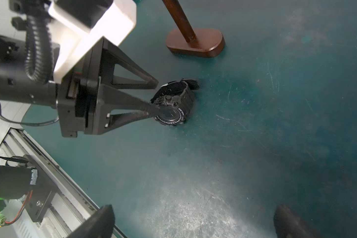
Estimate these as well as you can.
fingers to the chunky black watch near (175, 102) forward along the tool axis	167 millimeters
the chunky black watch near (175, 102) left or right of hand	left
